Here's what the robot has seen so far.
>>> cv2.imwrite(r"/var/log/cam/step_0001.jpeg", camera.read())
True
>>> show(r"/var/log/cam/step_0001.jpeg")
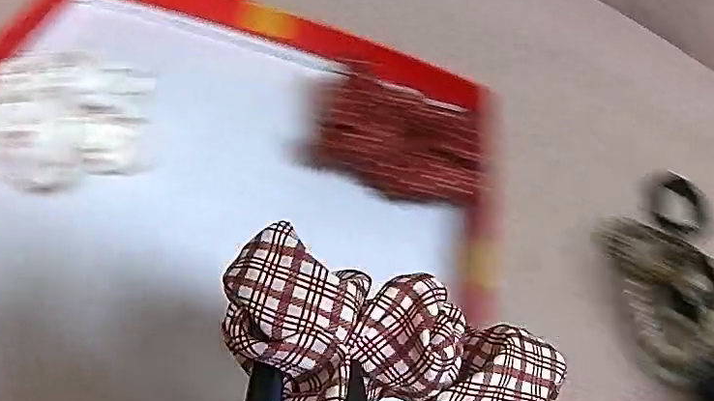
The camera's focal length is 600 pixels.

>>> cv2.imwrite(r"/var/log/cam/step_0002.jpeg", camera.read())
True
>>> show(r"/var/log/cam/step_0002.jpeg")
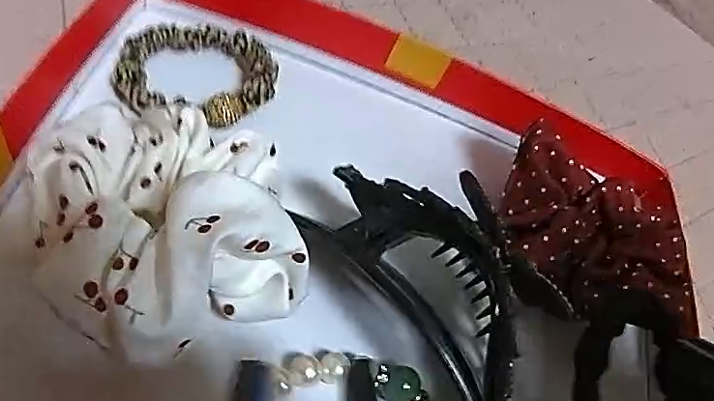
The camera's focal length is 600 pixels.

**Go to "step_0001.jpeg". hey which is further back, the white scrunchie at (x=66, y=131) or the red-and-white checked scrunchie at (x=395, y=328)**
The white scrunchie

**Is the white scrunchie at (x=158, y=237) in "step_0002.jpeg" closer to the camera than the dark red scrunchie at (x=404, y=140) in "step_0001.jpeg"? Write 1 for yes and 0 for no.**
1

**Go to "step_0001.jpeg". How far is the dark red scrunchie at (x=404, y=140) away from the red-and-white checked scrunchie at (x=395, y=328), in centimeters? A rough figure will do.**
18 centimeters

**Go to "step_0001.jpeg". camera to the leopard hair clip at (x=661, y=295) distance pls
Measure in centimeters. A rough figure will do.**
32 centimeters

